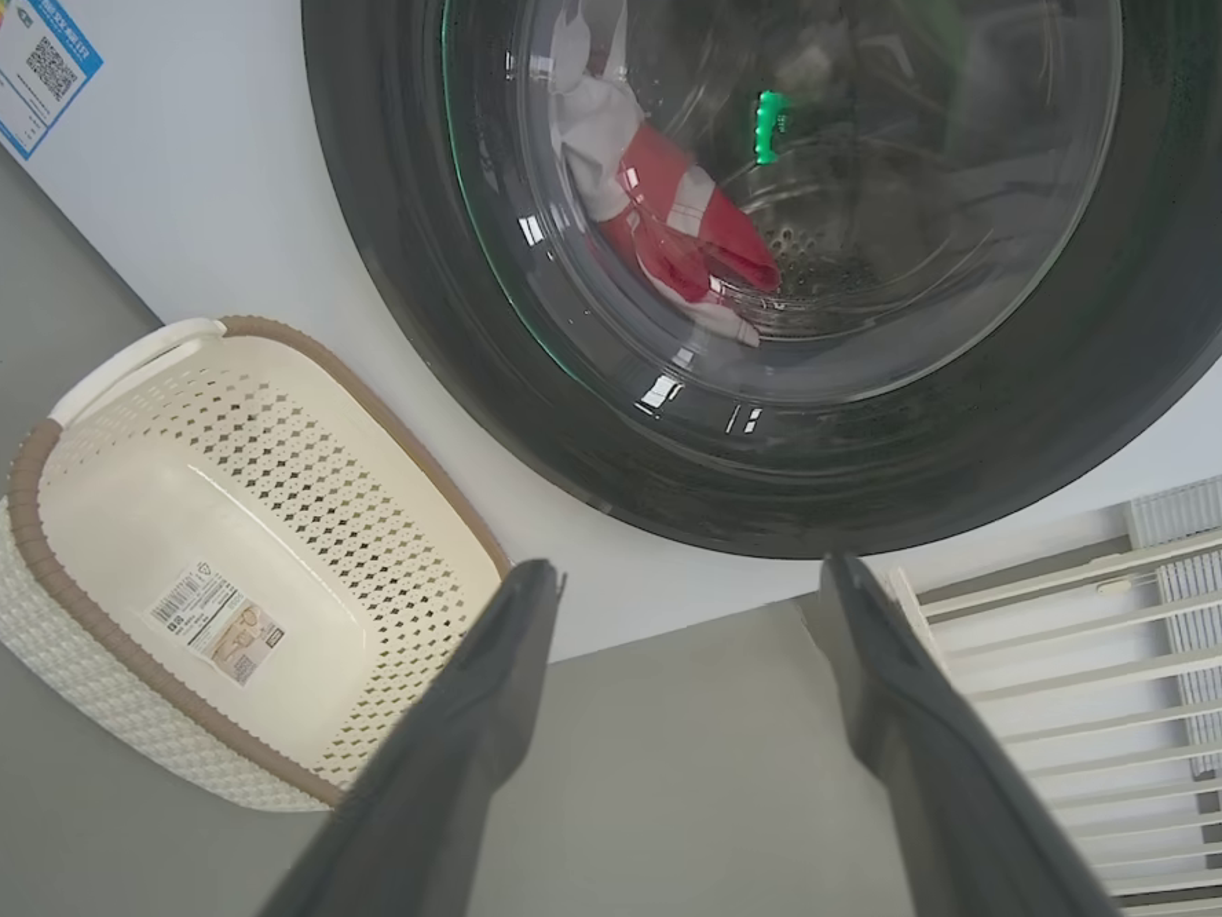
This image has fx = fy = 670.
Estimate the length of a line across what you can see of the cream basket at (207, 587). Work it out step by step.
True size ≈ 23.1 cm
Opposite edges: (100, 724), (364, 387)
Size in pixels = √((364 − 100)² + (724 − 387)²) = 428 px
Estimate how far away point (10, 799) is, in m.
0.32
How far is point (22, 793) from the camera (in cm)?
32.8
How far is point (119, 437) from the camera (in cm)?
39.1
